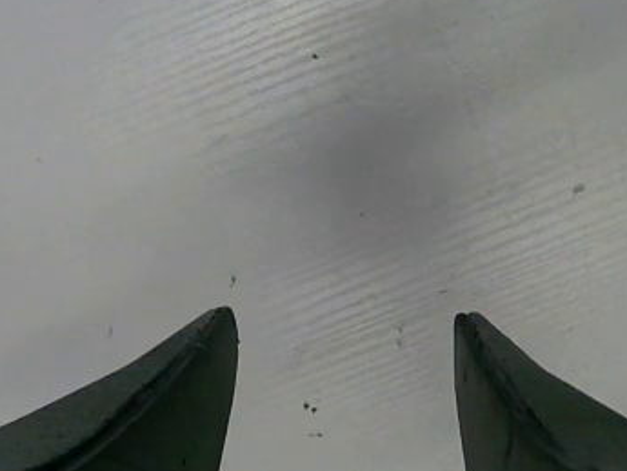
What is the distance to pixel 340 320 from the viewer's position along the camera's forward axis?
0.232 metres

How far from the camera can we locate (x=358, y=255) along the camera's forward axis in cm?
22.5

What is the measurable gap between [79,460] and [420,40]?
16.1 cm

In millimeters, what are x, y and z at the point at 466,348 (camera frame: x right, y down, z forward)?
(29, 21, 131)

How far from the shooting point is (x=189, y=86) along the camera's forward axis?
21.6 centimetres

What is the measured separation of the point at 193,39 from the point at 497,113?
9.1cm

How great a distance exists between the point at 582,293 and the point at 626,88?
64 millimetres

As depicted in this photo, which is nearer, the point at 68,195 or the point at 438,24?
the point at 438,24

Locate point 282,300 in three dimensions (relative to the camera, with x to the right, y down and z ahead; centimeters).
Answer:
(-1.0, 2.1, 23.2)

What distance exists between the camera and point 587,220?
214mm

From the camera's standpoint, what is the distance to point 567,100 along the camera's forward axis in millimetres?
204

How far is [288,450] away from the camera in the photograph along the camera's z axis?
0.811ft

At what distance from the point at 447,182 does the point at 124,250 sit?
0.104 m

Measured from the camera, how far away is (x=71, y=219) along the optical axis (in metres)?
0.232

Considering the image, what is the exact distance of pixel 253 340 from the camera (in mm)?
237

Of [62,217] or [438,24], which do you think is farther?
[62,217]

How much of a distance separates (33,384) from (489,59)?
0.604 ft

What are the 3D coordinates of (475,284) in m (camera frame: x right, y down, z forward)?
(0.051, 0.016, 0.223)

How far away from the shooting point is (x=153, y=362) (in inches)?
4.45

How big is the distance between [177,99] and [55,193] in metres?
0.050
